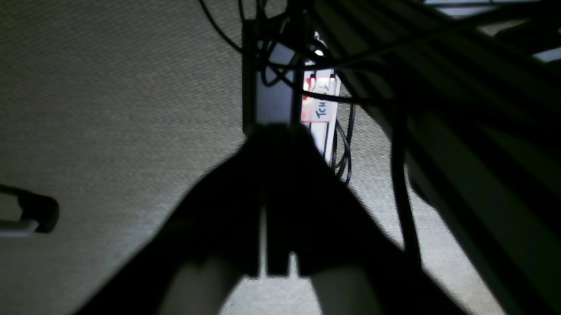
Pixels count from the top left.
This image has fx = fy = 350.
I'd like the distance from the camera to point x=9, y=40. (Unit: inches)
That's 21.9 inches.
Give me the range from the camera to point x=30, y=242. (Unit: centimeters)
It's roughly 78.0 centimeters from the lens.
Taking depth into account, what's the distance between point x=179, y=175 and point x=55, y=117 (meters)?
Best guess: 0.235 meters.
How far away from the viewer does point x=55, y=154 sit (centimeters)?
66.5 centimeters, roughly.
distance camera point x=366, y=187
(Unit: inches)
Close to 29.8 inches.
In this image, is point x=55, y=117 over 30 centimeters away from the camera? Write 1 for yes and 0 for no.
1
